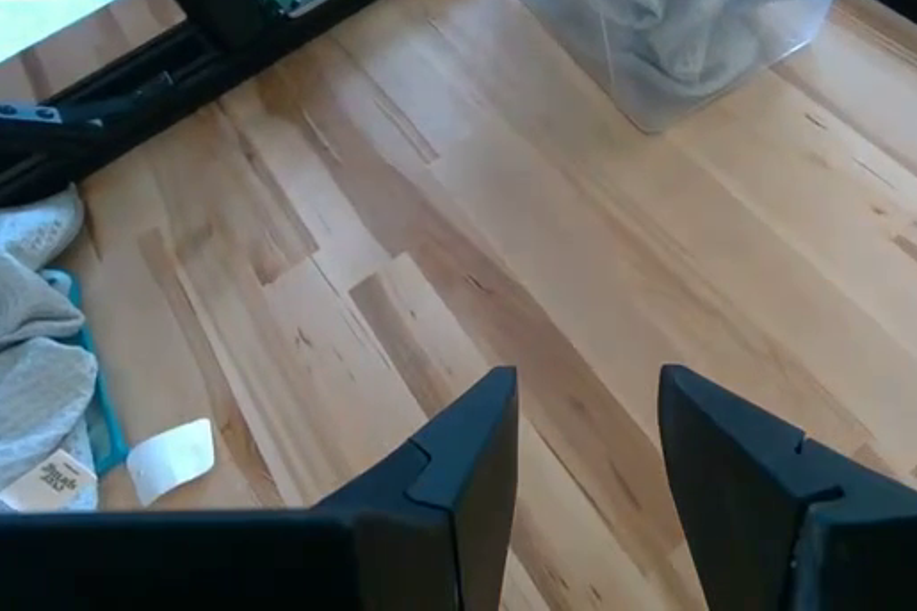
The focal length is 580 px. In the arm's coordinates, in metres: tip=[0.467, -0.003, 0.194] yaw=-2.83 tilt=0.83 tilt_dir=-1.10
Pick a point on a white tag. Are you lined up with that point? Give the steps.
White tag: pixel (50, 485)
Going straight down, the gripper lands at: (633, 504)
Error right in the image ≈ -0.299 m
Error up in the image ≈ 0.009 m
Image right, in the arm's axes = (cos(yaw), sin(yaw)) = (cos(-2.83), sin(-2.83)) = (-0.952, -0.307)
Image up, in the arm's axes = (-sin(yaw), cos(yaw)) = (0.307, -0.952)
Move = error right * image right + error up * image up = -0.299 * (-0.952, -0.307) + 0.009 * (0.307, -0.952) = (0.287, 0.083) m
Goal = tip + move = (0.467, -0.003) + (0.287, 0.083) = (0.754, 0.080) m
Length of the move = sqrt(0.287^2 + 0.083^2) = 0.299 m
Lined up (within 0.02 m)? 0.299 >= 0.02, so no
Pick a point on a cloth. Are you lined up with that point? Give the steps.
Cloth: pixel (25, 373)
Going straight down, the gripper lands at: (633, 504)
Error right in the image ≈ -0.327 m
Error up in the image ≈ 0.067 m
Image right, in the arm's axes = (cos(yaw), sin(yaw)) = (cos(-2.83), sin(-2.83)) = (-0.952, -0.307)
Image up, in the arm's axes = (-sin(yaw), cos(yaw)) = (0.307, -0.952)
Move = error right * image right + error up * image up = -0.327 * (-0.952, -0.307) + 0.067 * (0.307, -0.952) = (0.332, 0.037) m
Goal = tip + move = (0.467, -0.003) + (0.332, 0.037) = (0.799, 0.034) m
Length of the move = sqrt(0.332^2 + 0.037^2) = 0.334 m
Lined up (within 0.02 m)? 0.334 >= 0.02, so no
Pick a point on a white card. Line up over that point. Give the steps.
White card: pixel (171, 458)
Going straight down, the gripper lands at: (633, 504)
Error right in the image ≈ -0.256 m
Error up in the image ≈ 0.026 m
Image right, in the arm's axes = (cos(yaw), sin(yaw)) = (cos(-2.83), sin(-2.83)) = (-0.952, -0.307)
Image up, in the arm's axes = (-sin(yaw), cos(yaw)) = (0.307, -0.952)
Move = error right * image right + error up * image up = -0.256 * (-0.952, -0.307) + 0.026 * (0.307, -0.952) = (0.252, 0.054) m
Goal = tip + move = (0.467, -0.003) + (0.252, 0.054) = (0.719, 0.051) m
Length of the move = sqrt(0.252^2 + 0.054^2) = 0.258 m
Lined up already (within 0.02 m)? 0.258 >= 0.02, so no
